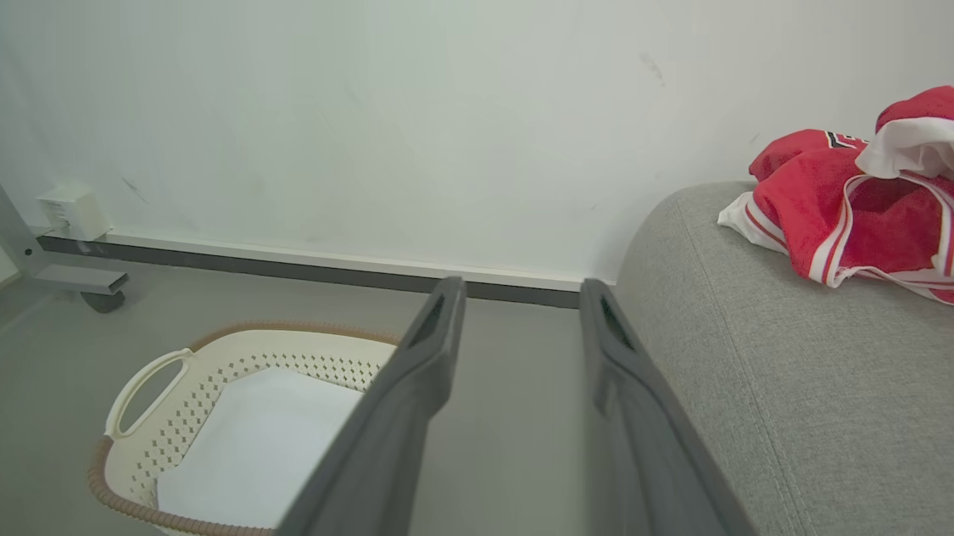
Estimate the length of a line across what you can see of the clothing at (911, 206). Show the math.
Real span ≈ 13.5 cm
Endpoints: (893, 282), (940, 87)
Span in the image = √((940 - 893)² + (282 - 87)²) = 201 px
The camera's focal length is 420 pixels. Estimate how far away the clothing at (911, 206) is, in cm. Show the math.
Depth = focal length × real span / span in the image = 420 × 13.5 / 201 = 28.2 cm
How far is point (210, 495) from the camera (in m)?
0.430
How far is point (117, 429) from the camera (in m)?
0.394
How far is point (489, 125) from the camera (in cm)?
61.9
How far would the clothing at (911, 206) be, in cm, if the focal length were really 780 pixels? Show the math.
Depth = focal length × real span / span in the image = 780 × 13.5 / 201 = 52.4 cm
